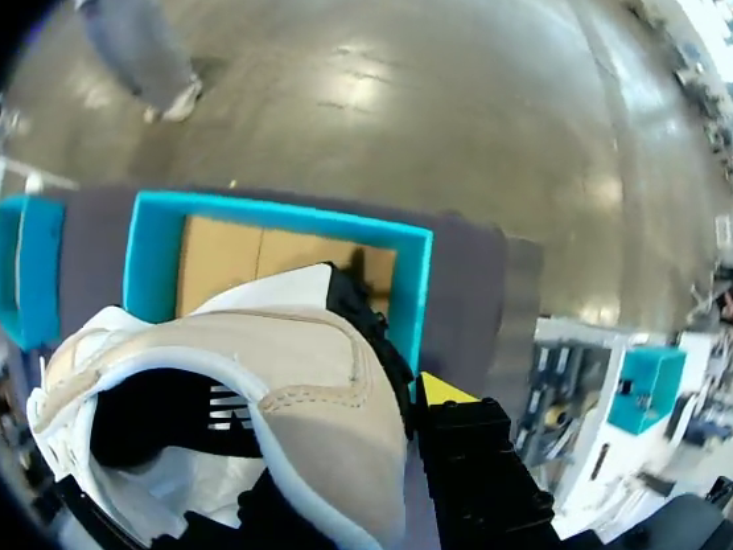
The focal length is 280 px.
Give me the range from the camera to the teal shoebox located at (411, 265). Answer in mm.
about 344 millimeters

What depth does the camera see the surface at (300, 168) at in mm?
about 1179 millimeters

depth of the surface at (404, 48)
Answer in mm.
about 1244 millimeters

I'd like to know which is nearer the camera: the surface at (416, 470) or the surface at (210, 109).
the surface at (416, 470)

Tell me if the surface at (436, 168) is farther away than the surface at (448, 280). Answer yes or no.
yes

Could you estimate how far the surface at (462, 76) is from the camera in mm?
about 1301 millimeters

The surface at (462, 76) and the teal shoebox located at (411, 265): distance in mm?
about 1616 millimeters

